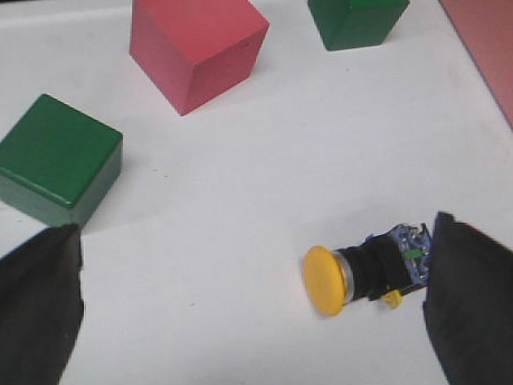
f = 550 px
1. If the photo were rotated 180 degrees, which side would the green cube at [56, 163] end up on, right or left?
1) left
2) right
2
2. To give the pink cube at [198, 31] more sideways clearance from the green cube at [56, 163], which way should the pink cube at [198, 31] be slid in the image, left or right?
1) left
2) right
2
3. If this picture were rotated 90 degrees clockwise, which of the pink cube at [198, 31] or the green cube at [56, 163] would be further left?
1) the green cube
2) the pink cube
1
